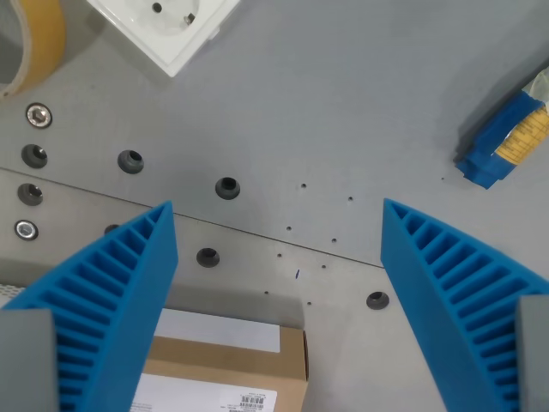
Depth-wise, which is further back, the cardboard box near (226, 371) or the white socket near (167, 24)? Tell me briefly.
The farther one is the cardboard box.
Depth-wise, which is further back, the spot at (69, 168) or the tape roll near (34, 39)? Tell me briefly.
The farther one is the spot at (69, 168).
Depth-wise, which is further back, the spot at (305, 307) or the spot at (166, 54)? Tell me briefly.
The farther one is the spot at (305, 307).
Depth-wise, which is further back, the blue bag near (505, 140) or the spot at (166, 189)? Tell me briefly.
The farther one is the spot at (166, 189).
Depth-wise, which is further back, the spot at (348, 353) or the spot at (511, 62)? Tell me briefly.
The farther one is the spot at (348, 353).
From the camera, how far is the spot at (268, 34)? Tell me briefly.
Around 33.0 cm.
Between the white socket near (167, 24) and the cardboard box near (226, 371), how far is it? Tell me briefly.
About 23.2 cm, straight-line.
